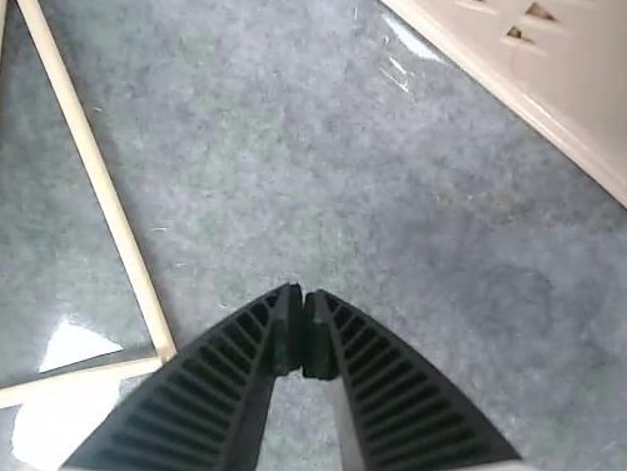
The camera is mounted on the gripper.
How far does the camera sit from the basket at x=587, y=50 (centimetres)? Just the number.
12.2

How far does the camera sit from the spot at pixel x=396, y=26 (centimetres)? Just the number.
17.6

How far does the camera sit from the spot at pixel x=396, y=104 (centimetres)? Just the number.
17.7

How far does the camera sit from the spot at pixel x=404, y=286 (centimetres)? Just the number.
17.7

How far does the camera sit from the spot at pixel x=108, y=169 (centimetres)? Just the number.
18.1

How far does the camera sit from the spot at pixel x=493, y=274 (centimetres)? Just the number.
17.6

